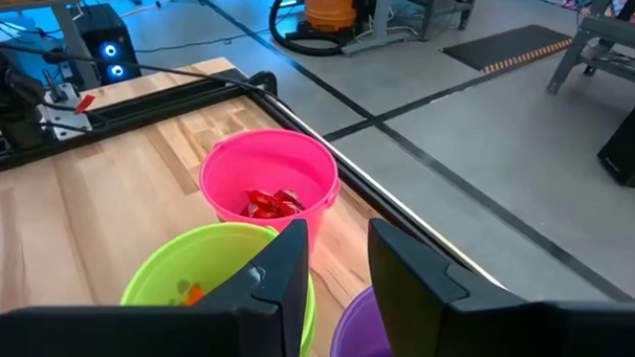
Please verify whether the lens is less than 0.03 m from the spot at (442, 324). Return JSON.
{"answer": false}

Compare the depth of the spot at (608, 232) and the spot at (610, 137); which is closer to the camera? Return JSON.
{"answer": "spot at (608, 232)"}

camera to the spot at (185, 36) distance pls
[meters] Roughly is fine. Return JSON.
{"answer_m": 3.1}

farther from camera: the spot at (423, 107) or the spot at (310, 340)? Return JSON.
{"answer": "spot at (423, 107)"}

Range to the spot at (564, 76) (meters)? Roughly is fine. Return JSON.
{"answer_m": 2.5}

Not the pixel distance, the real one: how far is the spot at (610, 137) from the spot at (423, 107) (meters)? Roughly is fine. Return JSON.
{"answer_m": 1.1}

